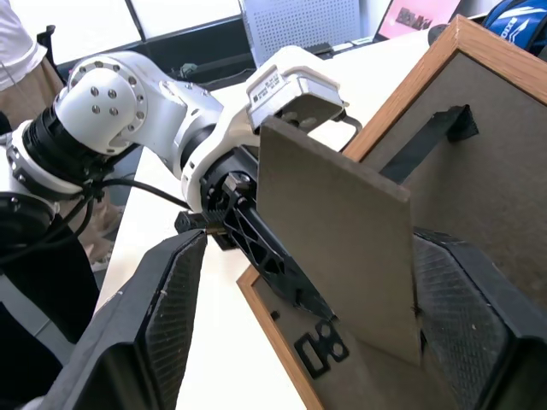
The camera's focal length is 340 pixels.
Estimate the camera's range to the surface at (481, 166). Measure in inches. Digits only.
4.8
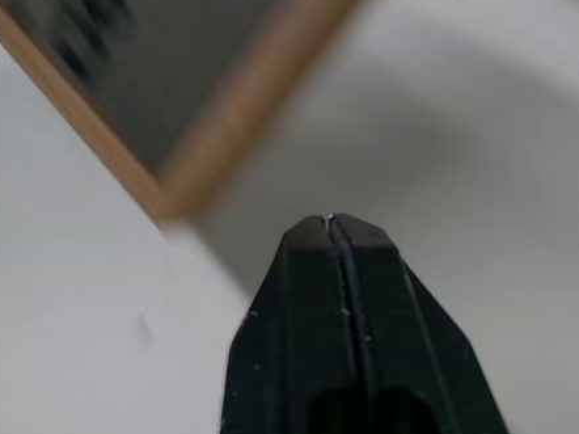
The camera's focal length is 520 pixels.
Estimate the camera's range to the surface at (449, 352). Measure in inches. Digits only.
2.6
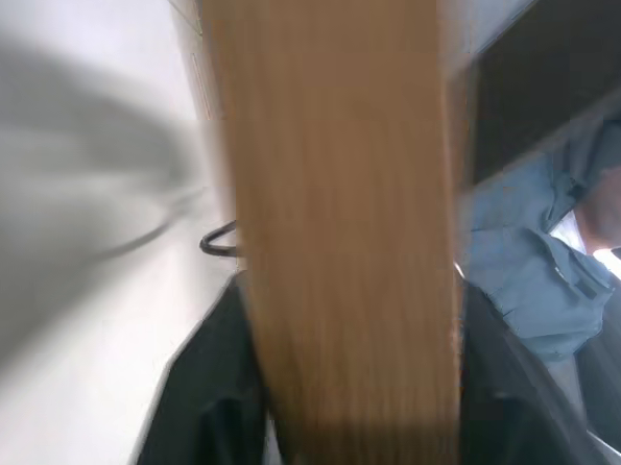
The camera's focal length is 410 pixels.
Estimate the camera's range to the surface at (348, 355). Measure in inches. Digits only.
2.4
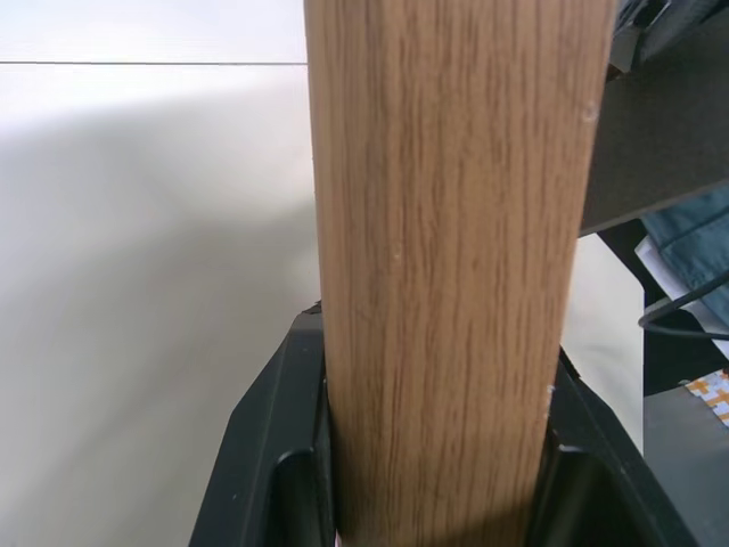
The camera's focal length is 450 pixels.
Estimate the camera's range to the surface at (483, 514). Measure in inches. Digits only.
2.4
